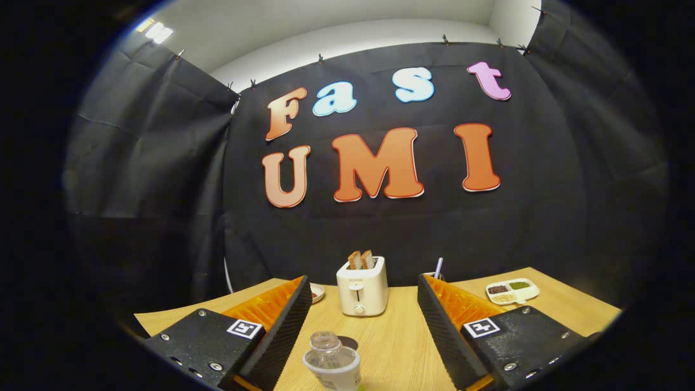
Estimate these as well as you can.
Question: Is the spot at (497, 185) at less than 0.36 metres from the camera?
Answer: no

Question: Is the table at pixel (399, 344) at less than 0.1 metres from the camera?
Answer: no

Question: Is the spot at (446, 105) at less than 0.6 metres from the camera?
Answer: no

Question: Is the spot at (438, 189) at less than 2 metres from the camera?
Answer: yes

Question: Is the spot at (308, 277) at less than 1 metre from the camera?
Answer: yes

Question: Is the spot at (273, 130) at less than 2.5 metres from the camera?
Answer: yes

